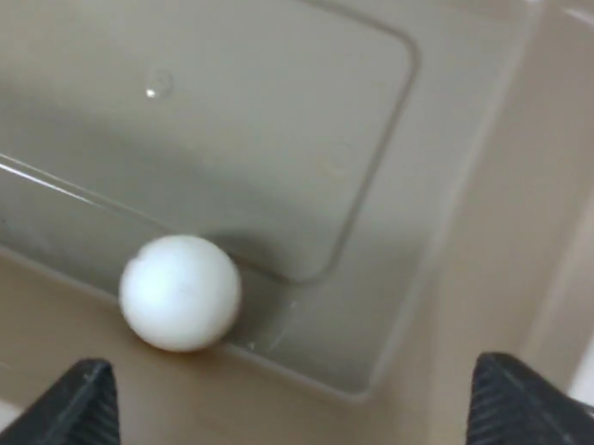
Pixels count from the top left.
**gripper aperture needed for the table tennis ball near (180, 277)? No need to be exact.**
~4 centimeters

**What depth does the camera see the table tennis ball near (180, 277) at? No need to be exact.**
~25 centimeters

